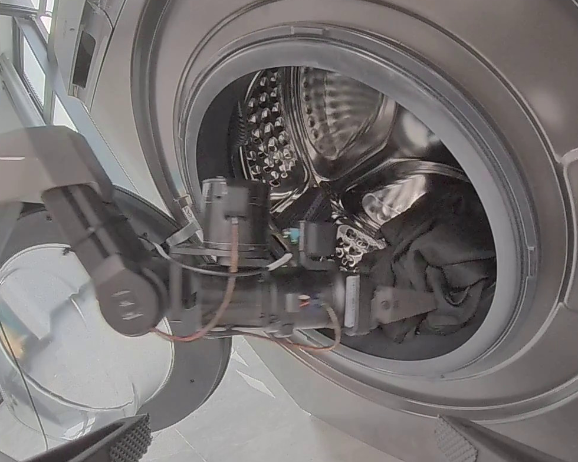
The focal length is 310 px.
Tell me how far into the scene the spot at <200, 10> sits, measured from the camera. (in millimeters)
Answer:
About 176 mm.
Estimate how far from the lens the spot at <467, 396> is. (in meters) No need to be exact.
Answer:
About 0.23 m.
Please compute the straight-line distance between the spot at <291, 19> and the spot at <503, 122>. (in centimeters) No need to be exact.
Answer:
About 12 cm.
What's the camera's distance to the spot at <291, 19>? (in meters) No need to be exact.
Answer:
About 0.15 m.
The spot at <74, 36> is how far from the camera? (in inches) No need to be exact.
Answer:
About 10 in.
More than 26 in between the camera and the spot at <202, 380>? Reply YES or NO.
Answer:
NO.
